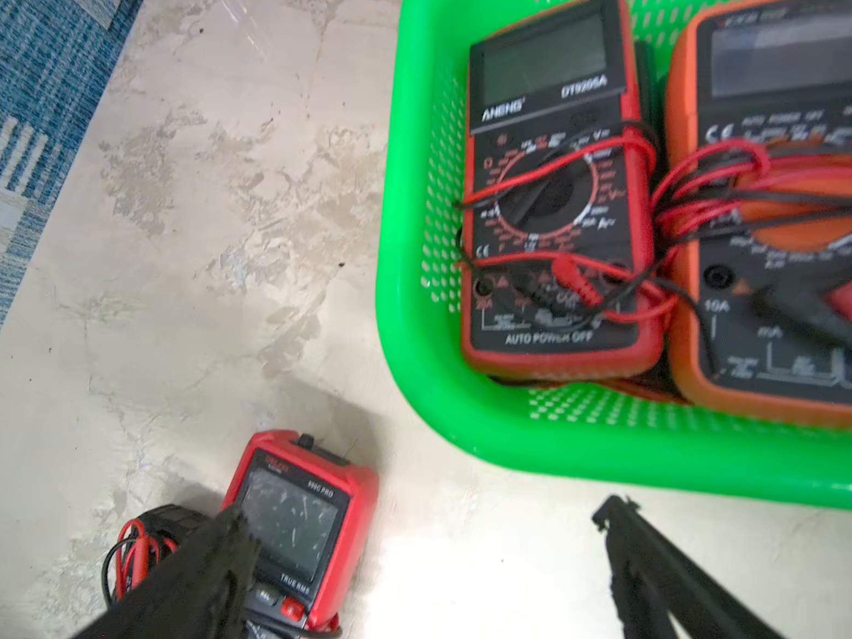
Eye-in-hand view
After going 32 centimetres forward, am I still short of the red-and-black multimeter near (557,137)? No
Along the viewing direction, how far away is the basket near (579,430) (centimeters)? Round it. 14
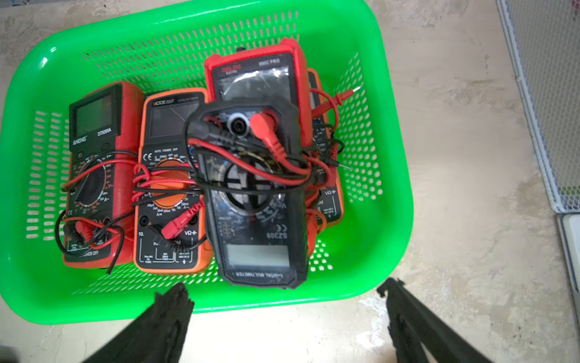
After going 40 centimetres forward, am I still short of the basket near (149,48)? No
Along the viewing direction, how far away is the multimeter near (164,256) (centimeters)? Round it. 19
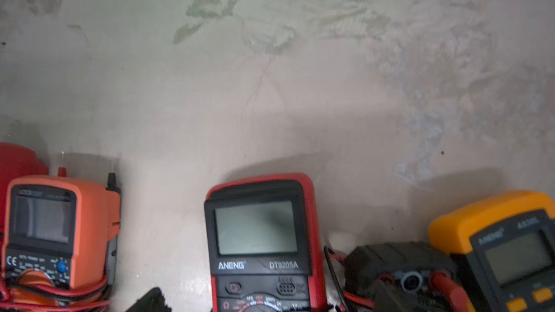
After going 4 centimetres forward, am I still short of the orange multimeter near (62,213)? Yes
